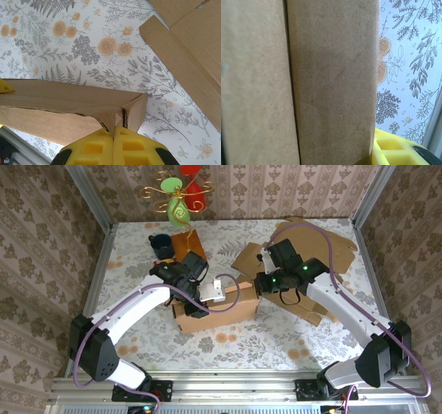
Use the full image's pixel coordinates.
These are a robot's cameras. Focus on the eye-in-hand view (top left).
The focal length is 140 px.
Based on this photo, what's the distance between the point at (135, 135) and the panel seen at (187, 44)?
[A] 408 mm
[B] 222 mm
[B]
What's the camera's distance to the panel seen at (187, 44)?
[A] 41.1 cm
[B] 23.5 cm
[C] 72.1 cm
[B]
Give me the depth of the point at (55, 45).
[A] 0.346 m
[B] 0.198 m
[A]
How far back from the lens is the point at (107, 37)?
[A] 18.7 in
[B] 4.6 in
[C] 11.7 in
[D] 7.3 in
[C]
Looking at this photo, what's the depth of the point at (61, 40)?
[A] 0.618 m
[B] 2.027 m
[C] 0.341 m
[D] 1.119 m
[C]
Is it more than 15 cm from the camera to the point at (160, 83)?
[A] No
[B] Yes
[B]
